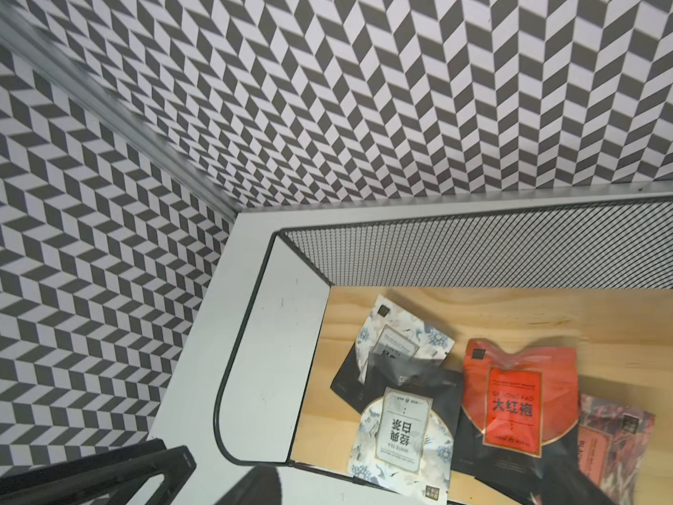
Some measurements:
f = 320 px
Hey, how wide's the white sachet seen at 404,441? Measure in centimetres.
The true width of the white sachet seen at 404,441 is 7.2 centimetres.
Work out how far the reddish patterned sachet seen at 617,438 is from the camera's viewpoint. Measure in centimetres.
Relative to the camera, the reddish patterned sachet seen at 617,438 sits at a depth of 19.4 centimetres.
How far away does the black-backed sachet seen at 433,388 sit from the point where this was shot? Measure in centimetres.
The estimated depth of the black-backed sachet seen at 433,388 from the camera is 24.1 centimetres.
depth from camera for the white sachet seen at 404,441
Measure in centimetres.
The distance from the camera to the white sachet seen at 404,441 is 23.6 centimetres.
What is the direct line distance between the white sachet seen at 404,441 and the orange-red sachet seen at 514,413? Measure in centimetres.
The Euclidean distance from the white sachet seen at 404,441 to the orange-red sachet seen at 514,413 measures 8.1 centimetres.
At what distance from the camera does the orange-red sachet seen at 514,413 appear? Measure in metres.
The orange-red sachet seen at 514,413 appears at a camera distance of 0.216 metres.
